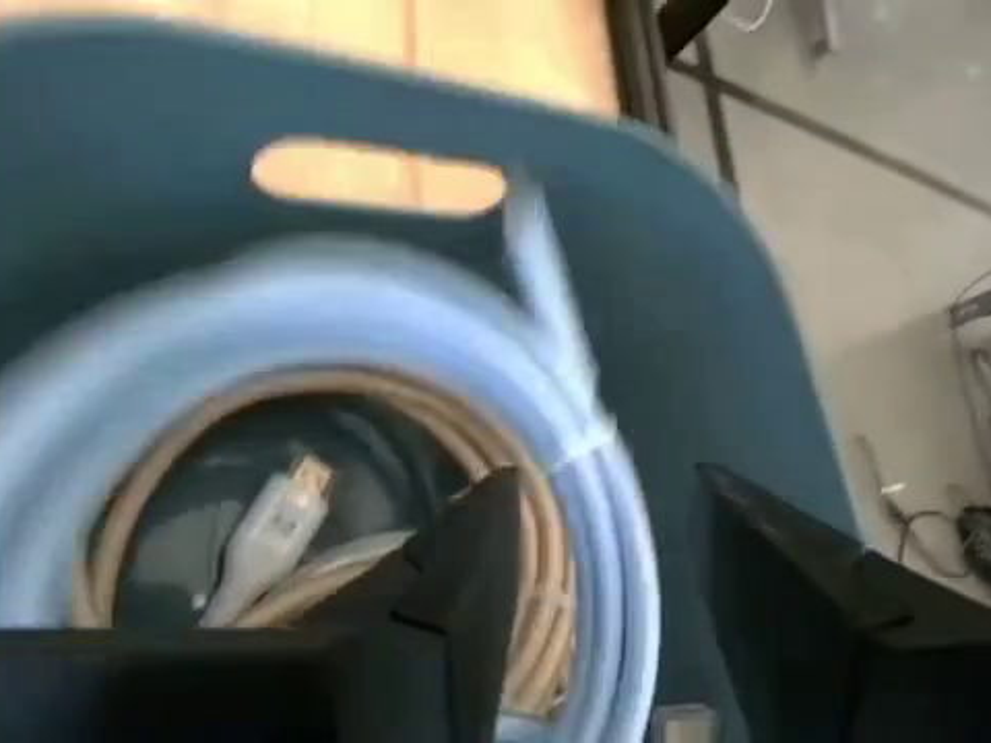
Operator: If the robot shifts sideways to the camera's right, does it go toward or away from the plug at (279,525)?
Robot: Away from.
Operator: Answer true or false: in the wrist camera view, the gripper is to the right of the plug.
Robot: True.
